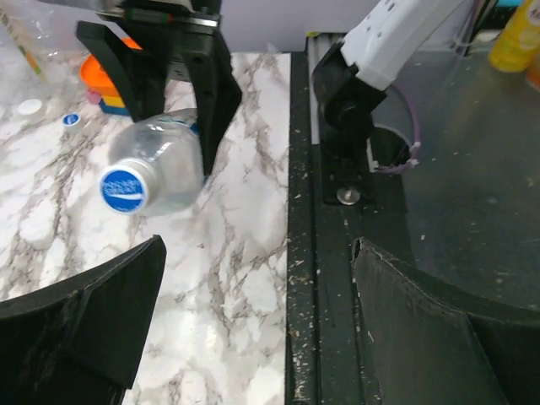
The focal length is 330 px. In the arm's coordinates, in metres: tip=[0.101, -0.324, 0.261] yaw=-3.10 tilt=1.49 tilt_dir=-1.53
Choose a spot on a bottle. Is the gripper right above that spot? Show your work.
Bottle: pixel (154, 175)
Where the gripper would land: (271, 356)
Offset right in the picture ≈ -0.064 m
Offset up in the picture ≈ 0.059 m
Picture right, in the arm's axes = (cos(yaw), sin(yaw)) = (cos(-3.10), sin(-3.10)) = (-0.999, -0.042)
Picture up, in the arm's axes = (-sin(yaw), cos(yaw)) = (0.042, -0.999)
Move = offset right × picture right + offset up × picture up = -0.064 × (-0.999, -0.042) + 0.059 × (0.042, -0.999) = (0.066, -0.056) m
Goal = tip + move = (0.101, -0.324) + (0.066, -0.056) = (0.167, -0.380) m
Length of the move = √(0.066² + (-0.056)²) = 0.087 m
Lined up (within 0.02 m)? 0.087 ≥ 0.02, so no
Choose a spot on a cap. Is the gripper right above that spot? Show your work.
Cap: pixel (128, 185)
Where the gripper would land: (271, 356)
Offset right in the picture ≈ -0.073 m
Offset up in the picture ≈ 0.046 m
Picture right, in the arm's axes = (cos(yaw), sin(yaw)) = (cos(-3.10), sin(-3.10)) = (-0.999, -0.042)
Picture up, in the arm's axes = (-sin(yaw), cos(yaw)) = (0.042, -0.999)
Move = offset right × picture right + offset up × picture up = -0.073 × (-0.999, -0.042) + 0.046 × (0.042, -0.999) = (0.075, -0.043) m
Goal = tip + move = (0.101, -0.324) + (0.075, -0.043) = (0.176, -0.367) m
Length of the move = √(0.075² + (-0.043)²) = 0.086 m
Lined up (within 0.02 m)? 0.086 ≥ 0.02, so no
